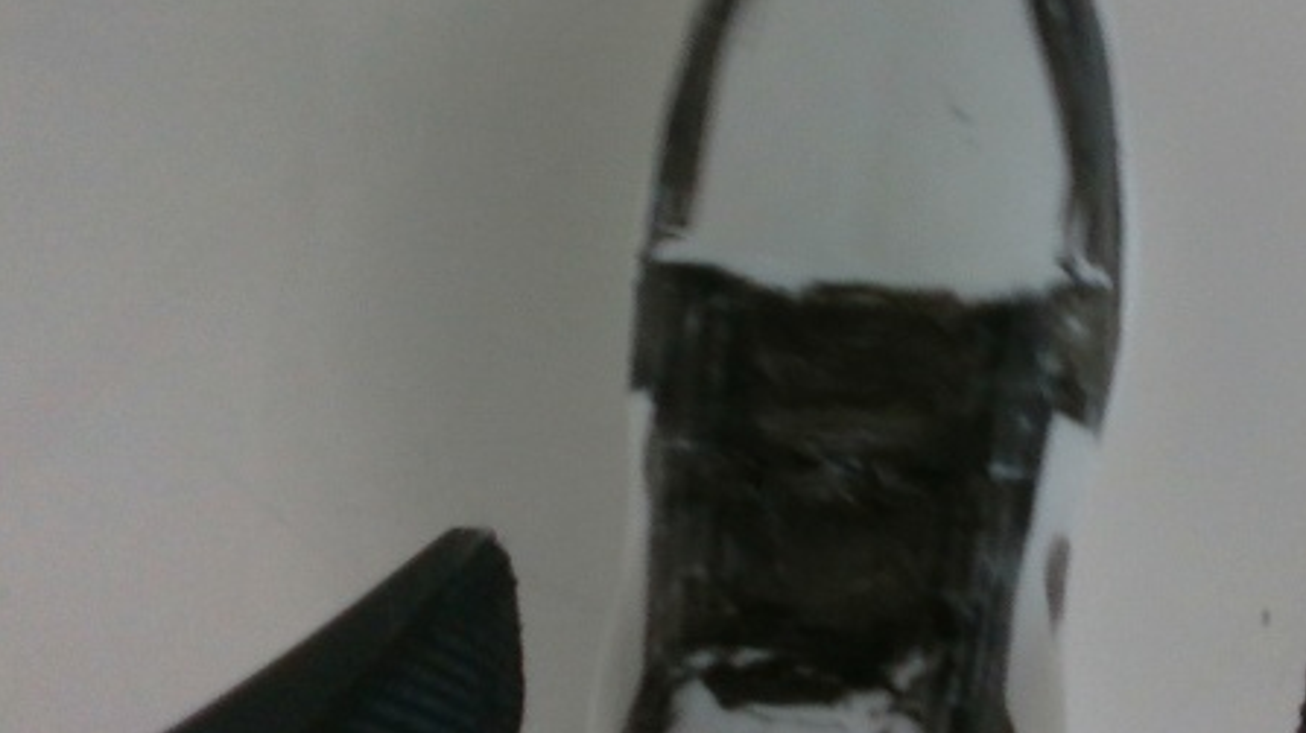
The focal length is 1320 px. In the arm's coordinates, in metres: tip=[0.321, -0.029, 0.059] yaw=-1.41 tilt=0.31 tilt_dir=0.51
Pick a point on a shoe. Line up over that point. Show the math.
Shoe: at (883, 255)
Spot straight below the gripper: (900, 643)
Offset right in the image ≈ -0.002 m
Offset up in the image ≈ 0.035 m
Image right, in the arm's axes = (cos(yaw), sin(yaw)) = (cos(-1.41), sin(-1.41)) = (0.160, -0.987)
Image up, in the arm's axes = (-sin(yaw), cos(yaw)) = (0.987, 0.160)
Move = offset right · image right + offset up · image up = -0.002 · (0.160, -0.987) + 0.035 · (0.987, 0.160) = (0.034, 0.008) m
New position = tip + move = (0.321, -0.029) + (0.034, 0.008) = (0.355, -0.021) m
Length of the move = √(0.034² + 0.008²) = 0.035 m
Lined up before moving (within 0.02 m)? 0.035 ≥ 0.02, so no
